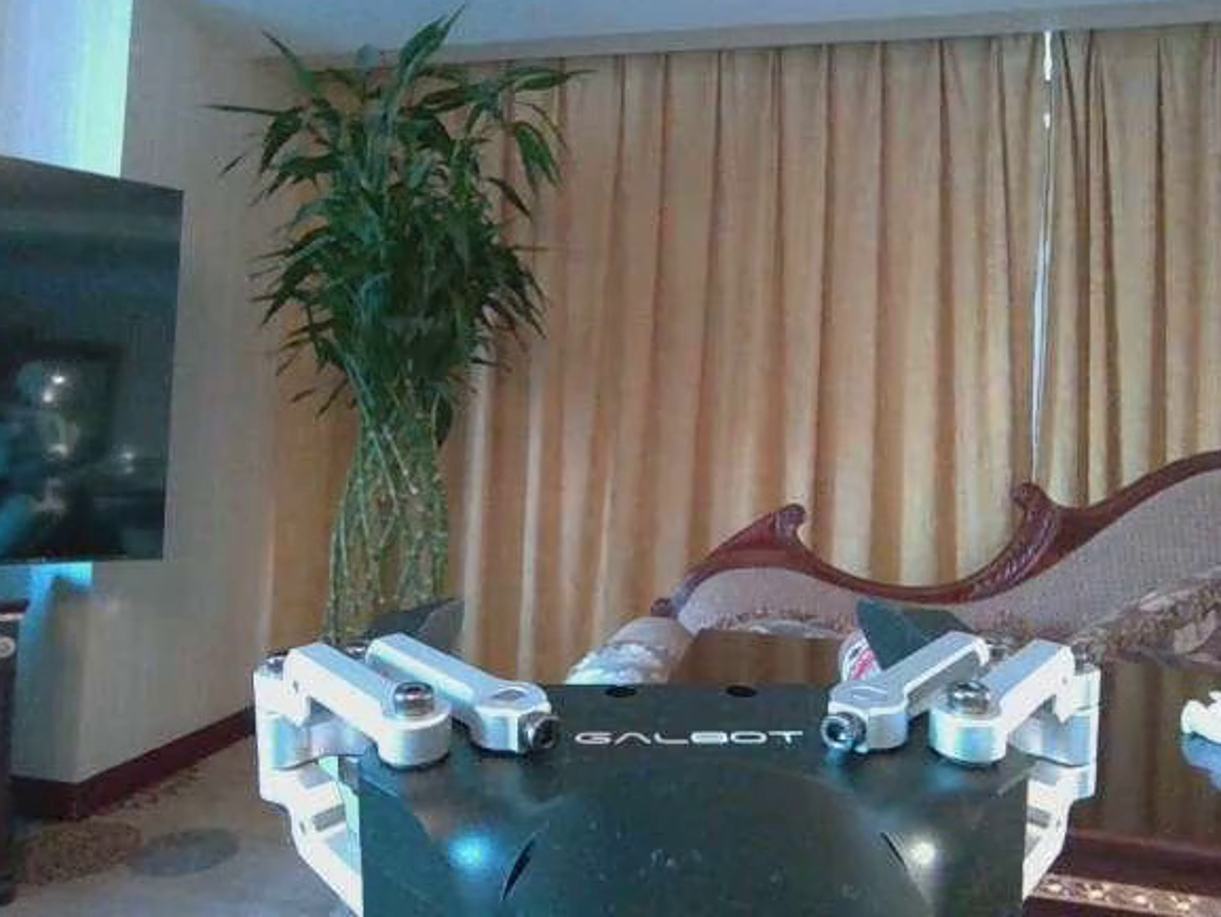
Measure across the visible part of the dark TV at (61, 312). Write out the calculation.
True size ≈ 92.3 cm
Edge pixels: (61, 170), (61, 558)
Size in pixels = 558 − 170 = 388 px
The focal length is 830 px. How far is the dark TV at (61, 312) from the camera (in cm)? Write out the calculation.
Distance from the camera = focal length × true size ÷ size in pixels = 830 × 92.3 ÷ 388 = 197.4 cm
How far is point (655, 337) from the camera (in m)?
2.71
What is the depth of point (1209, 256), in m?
2.42
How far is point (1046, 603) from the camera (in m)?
1.91
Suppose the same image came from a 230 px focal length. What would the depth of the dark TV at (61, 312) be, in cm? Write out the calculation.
Distance from the camera = focal length × true size ÷ size in pixels = 230 × 92.3 ÷ 388 = 54.7 cm
